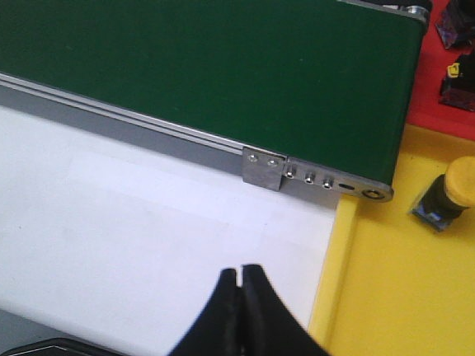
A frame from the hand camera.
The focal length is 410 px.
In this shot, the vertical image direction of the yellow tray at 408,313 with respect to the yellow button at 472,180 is down.
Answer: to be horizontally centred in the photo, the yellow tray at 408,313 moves left.
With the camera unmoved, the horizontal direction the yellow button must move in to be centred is left.
